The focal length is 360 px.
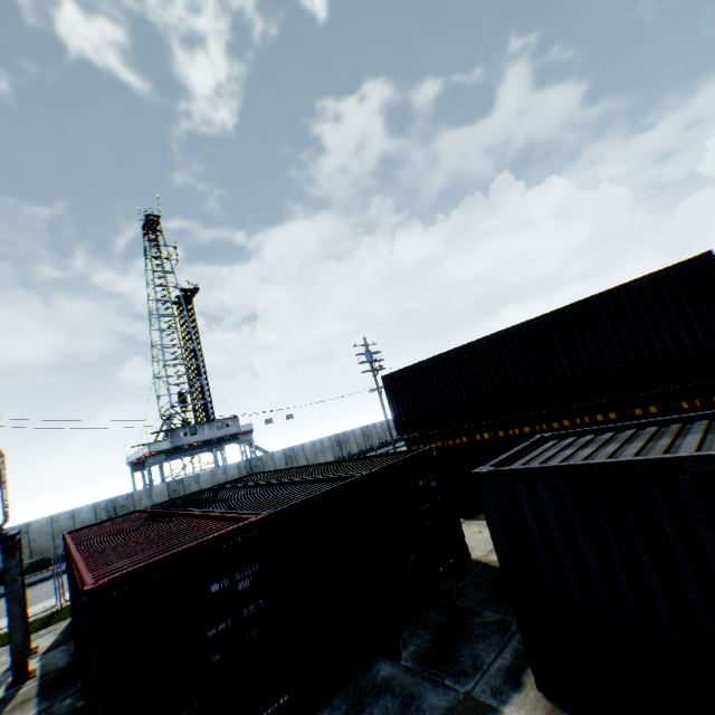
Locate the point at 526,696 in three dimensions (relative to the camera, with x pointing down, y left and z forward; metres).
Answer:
(4.67, -2.33, 4.92)

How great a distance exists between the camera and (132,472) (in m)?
40.6

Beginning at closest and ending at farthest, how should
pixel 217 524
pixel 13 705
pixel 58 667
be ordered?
pixel 217 524 < pixel 13 705 < pixel 58 667

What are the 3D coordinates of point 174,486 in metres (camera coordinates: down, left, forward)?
(10.90, 15.42, 30.19)

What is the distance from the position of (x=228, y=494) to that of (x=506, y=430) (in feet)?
32.4

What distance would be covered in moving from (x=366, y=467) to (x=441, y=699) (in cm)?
521

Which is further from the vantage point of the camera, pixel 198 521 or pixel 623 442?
pixel 198 521

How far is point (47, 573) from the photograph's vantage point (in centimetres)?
2275

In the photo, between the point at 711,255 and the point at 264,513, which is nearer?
the point at 264,513

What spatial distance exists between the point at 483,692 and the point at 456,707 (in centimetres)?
46

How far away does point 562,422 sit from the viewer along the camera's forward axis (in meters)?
10.6

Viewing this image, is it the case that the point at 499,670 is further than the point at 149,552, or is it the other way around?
the point at 149,552

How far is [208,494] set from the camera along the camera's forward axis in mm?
14703

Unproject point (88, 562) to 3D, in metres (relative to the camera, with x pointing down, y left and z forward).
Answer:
(4.06, 5.33, 7.09)

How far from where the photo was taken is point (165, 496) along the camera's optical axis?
97.0 feet

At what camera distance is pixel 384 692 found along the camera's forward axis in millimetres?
5676

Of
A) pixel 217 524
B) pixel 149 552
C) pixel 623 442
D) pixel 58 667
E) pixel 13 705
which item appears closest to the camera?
pixel 623 442

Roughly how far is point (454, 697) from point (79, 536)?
1267 centimetres

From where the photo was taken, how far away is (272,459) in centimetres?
3619

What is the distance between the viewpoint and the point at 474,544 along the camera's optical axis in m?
10.2

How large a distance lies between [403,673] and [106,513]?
1159 inches

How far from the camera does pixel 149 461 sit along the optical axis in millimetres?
33781

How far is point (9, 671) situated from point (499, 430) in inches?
631
